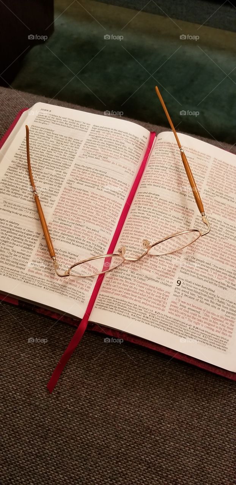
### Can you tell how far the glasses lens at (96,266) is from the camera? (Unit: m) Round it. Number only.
0.40

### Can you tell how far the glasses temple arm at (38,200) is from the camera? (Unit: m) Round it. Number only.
0.42

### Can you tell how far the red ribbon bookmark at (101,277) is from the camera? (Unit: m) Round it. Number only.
0.40

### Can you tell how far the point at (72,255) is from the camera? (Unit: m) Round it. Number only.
0.40

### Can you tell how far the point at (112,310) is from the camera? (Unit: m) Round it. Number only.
0.38

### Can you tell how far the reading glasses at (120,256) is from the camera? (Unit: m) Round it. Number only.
0.40

